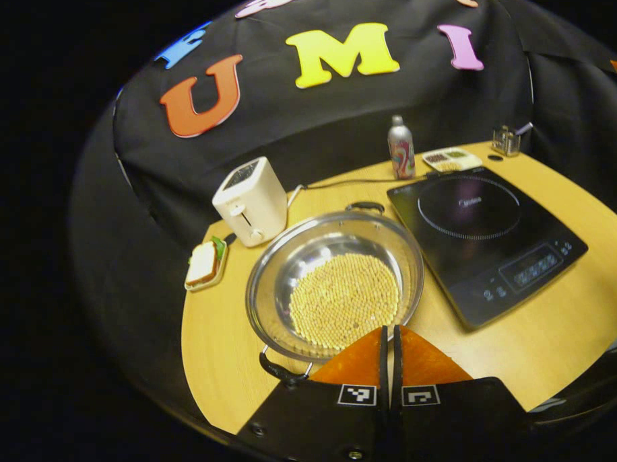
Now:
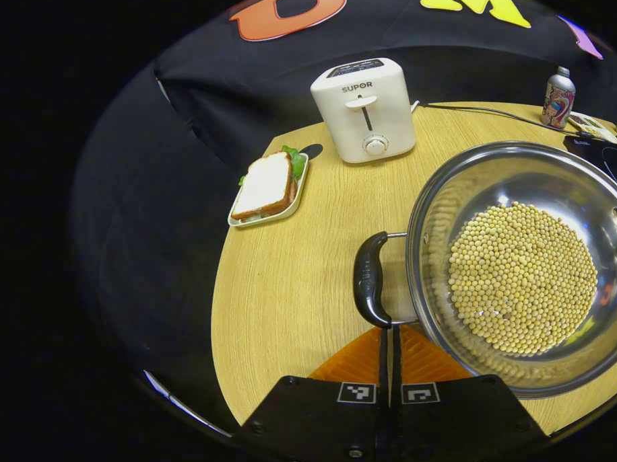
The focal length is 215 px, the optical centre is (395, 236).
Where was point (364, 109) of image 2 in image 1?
[242, 214]
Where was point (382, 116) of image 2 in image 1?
[255, 216]
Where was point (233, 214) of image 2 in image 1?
[187, 282]
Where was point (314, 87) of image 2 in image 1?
[214, 200]
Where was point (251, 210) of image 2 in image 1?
[196, 279]
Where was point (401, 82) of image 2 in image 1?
[261, 189]
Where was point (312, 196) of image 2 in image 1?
[230, 268]
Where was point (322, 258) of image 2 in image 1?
[233, 306]
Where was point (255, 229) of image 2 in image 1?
[201, 291]
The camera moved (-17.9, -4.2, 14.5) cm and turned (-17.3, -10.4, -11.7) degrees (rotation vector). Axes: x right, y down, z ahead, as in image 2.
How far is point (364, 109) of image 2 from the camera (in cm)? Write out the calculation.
In image 1: (242, 214)
Lens distortion: too large to triangulate
Depth ≈ 21.9 cm
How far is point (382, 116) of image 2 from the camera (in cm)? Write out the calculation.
In image 1: (255, 216)
Lens distortion: too large to triangulate
Depth ≈ 23.4 cm
